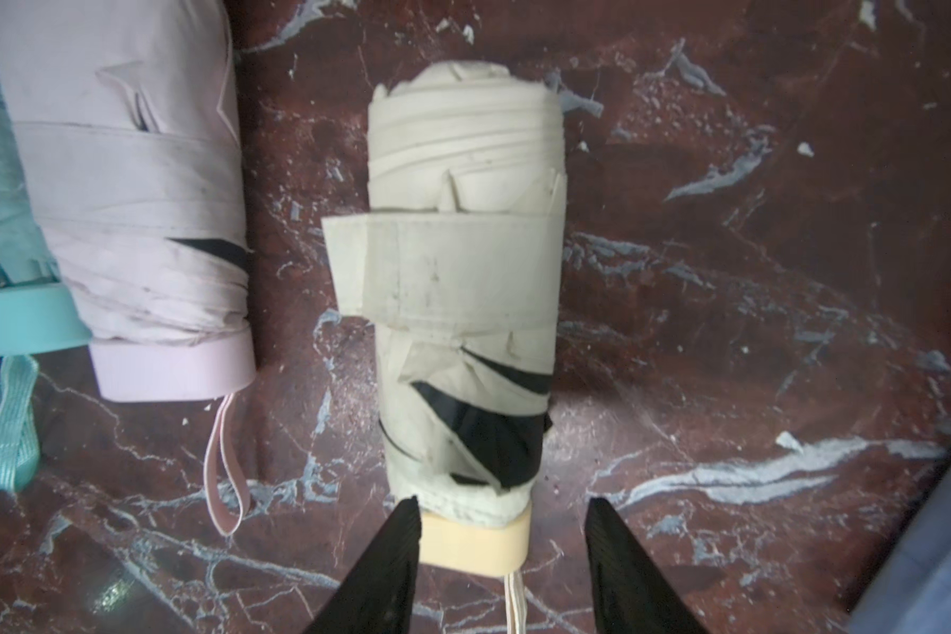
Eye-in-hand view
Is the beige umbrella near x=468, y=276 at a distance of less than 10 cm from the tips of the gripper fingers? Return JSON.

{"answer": true}

